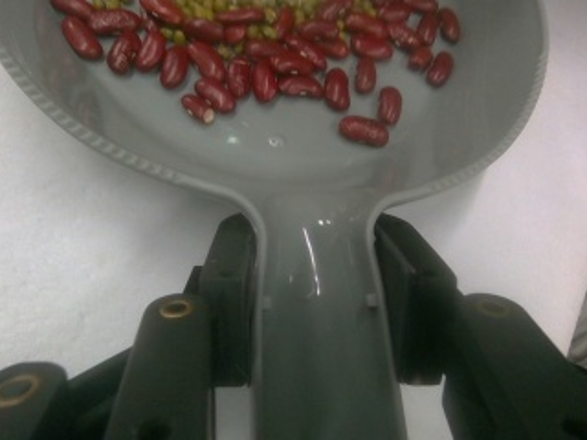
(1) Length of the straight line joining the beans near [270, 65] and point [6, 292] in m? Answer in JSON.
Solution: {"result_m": 0.104}
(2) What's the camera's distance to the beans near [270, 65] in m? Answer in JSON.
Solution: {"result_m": 0.134}
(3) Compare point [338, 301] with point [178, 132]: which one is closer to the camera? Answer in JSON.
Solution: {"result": "point [338, 301]"}
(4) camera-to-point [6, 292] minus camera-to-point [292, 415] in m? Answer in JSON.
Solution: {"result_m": 0.031}
